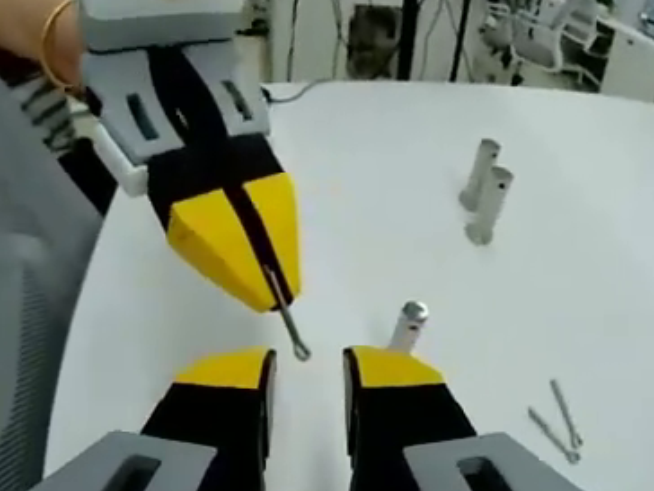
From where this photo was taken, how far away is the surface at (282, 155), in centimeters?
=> 38.3
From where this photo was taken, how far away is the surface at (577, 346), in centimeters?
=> 23.2
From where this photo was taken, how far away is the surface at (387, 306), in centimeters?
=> 25.9
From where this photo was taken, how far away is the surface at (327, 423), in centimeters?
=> 19.9
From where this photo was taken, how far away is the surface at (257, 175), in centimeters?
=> 14.2
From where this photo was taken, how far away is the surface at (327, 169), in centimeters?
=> 36.9
